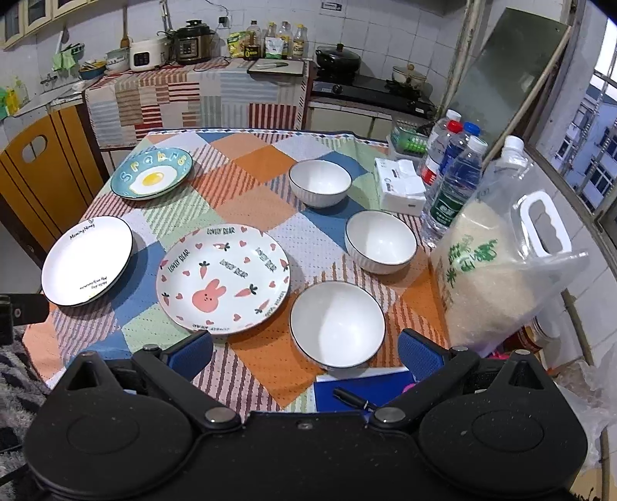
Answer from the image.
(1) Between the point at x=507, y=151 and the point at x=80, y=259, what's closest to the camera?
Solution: point at x=507, y=151
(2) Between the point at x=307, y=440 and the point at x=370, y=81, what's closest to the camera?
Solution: point at x=307, y=440
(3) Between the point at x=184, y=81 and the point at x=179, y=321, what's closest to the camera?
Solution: point at x=179, y=321
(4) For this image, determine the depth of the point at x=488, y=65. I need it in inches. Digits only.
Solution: 29.0
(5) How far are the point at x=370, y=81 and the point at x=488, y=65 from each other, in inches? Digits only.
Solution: 32.0
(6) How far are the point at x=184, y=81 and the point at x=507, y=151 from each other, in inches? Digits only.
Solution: 58.5
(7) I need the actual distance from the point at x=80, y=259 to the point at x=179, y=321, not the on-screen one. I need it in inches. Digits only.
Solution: 10.7
